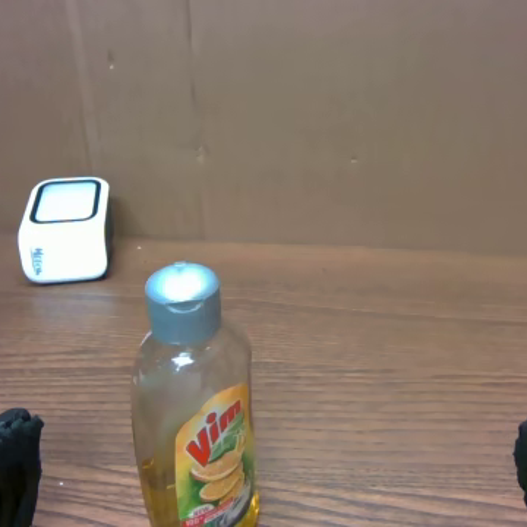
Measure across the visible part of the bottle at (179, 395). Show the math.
Physical span ≈ 5.3 cm
Endpoints: (132, 398), (249, 392)
Apparent span = √((249 - 132)² + (398 - 392)²) = 117 px
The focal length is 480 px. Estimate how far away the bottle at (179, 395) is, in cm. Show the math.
Distance from the camera = focal length · physical span / apparent span = 480 · 5.3 / 117 = 21.7 cm
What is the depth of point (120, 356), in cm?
41.3
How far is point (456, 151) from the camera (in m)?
0.567
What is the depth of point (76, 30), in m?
0.549
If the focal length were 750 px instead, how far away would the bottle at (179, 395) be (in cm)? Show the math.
Distance from the camera = focal length · physical span / apparent span = 750 · 5.3 / 117 = 34.0 cm
